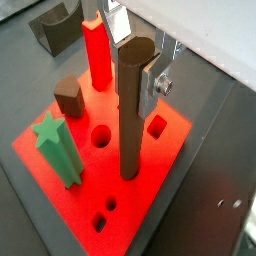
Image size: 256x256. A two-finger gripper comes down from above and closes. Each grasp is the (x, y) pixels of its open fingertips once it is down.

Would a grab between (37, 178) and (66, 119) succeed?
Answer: Yes

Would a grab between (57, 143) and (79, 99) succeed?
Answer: No

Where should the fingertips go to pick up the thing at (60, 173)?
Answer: [[36, 166], [78, 128]]

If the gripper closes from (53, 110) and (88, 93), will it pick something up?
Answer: Yes

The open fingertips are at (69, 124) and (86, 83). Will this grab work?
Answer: No

